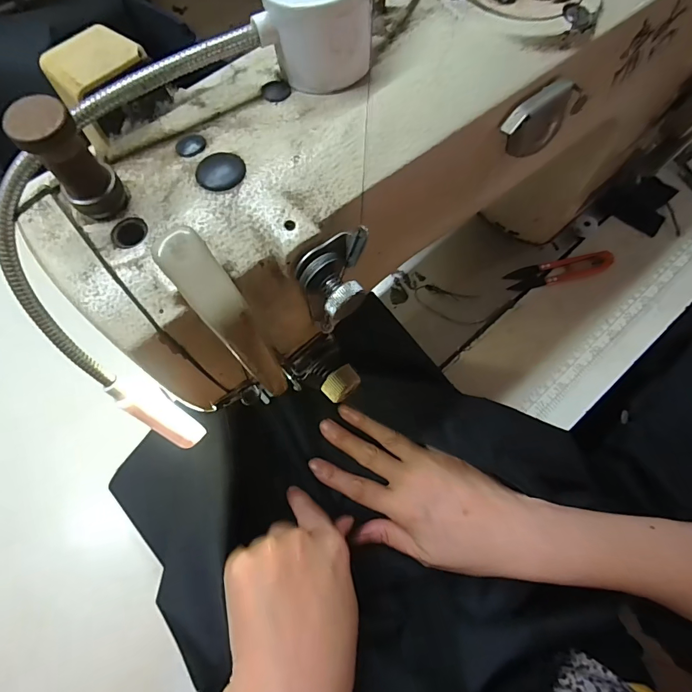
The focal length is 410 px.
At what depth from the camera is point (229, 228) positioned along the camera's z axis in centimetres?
13.1

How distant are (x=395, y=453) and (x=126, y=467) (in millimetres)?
201

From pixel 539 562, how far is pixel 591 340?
211mm

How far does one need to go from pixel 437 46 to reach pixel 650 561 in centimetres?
30.6

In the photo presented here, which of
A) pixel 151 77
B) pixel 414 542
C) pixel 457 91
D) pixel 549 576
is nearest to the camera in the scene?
pixel 151 77

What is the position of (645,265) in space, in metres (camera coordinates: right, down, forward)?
(0.291, -0.078, 0.396)

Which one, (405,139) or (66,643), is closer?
(405,139)

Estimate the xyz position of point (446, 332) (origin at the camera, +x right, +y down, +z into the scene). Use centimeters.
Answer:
(9.2, -1.2, 37.4)

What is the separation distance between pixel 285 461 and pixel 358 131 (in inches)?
9.82

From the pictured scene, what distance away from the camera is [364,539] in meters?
0.303

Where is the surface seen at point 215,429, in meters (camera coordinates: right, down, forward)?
(-0.086, 0.055, 0.269)

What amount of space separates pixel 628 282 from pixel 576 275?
4.8cm

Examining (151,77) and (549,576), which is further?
(549,576)

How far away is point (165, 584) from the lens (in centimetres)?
23.7

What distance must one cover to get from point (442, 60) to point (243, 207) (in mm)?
98

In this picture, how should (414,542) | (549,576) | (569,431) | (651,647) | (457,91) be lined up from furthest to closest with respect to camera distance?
(651,647) > (569,431) > (414,542) > (549,576) > (457,91)

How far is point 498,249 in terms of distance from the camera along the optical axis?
40.6cm

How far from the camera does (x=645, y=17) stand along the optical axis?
0.605 ft

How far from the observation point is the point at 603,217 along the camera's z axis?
0.416 m

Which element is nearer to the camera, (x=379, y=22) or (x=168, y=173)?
(x=168, y=173)

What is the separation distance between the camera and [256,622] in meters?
0.197

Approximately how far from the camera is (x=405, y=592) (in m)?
0.286

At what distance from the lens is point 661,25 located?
19.7 centimetres
